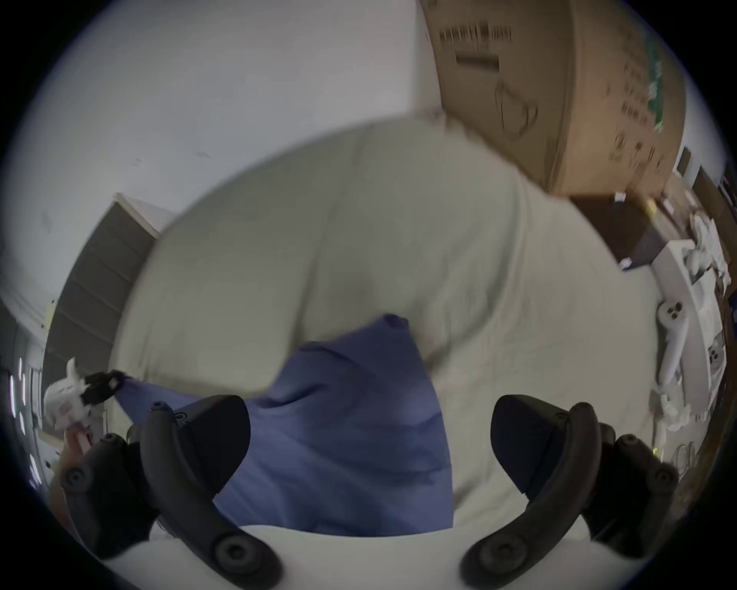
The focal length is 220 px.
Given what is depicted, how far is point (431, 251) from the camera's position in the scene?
0.256m

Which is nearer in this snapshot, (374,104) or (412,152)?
(412,152)

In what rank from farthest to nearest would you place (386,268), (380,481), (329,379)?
(386,268) → (329,379) → (380,481)

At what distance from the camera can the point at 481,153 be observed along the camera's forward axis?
0.350 metres

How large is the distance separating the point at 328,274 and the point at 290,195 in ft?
0.864

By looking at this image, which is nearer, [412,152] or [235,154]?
[412,152]

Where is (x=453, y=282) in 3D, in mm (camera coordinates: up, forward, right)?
(14, 229, 93)

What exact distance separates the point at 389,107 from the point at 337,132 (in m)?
0.209

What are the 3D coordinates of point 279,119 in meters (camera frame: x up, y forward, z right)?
(0.618, 0.563, -0.312)

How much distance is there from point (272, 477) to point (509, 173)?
571 millimetres

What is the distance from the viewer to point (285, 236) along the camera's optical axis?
1.132 feet

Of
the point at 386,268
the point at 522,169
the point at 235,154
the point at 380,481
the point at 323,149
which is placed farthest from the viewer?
the point at 235,154

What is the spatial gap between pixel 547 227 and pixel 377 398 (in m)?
0.315

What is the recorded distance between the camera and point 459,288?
22.3 centimetres

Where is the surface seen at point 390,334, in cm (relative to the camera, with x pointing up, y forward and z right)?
(-3.9, 21.2, 2.2)

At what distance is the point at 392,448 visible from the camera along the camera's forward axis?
161 millimetres

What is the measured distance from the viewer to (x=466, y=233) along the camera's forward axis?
257mm

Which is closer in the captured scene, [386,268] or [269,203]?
[386,268]

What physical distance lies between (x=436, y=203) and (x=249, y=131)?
76.1cm

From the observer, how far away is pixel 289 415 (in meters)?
0.194

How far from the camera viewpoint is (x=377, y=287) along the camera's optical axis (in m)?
0.248

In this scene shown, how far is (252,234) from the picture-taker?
0.384m

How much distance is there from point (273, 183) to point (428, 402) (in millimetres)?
582
